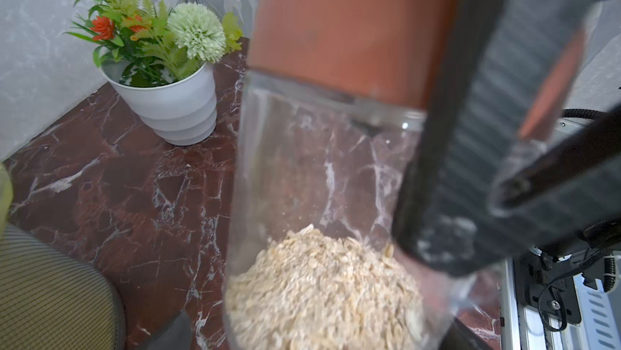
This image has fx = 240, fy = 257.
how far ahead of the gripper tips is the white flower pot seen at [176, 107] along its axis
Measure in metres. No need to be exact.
0.26
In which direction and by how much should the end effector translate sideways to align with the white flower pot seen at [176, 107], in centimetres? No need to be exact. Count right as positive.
-18
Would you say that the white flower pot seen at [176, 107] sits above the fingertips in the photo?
yes
